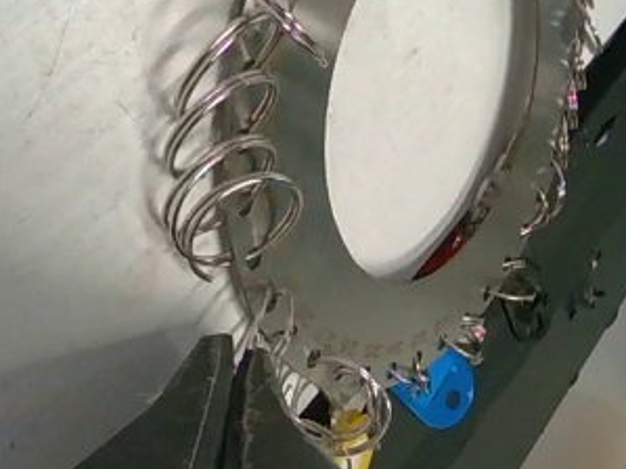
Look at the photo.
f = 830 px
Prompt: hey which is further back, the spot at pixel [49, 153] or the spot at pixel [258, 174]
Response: The spot at pixel [258, 174].

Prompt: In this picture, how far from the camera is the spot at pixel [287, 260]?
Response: 16.3 cm.

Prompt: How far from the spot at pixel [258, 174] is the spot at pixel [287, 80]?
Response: 1.7 cm.

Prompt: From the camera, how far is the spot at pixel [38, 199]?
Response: 11.3 cm.

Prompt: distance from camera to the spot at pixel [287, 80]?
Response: 14.6 cm.

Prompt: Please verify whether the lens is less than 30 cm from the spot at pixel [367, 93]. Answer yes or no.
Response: Yes.

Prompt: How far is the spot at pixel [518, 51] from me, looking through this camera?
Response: 22.3 cm.

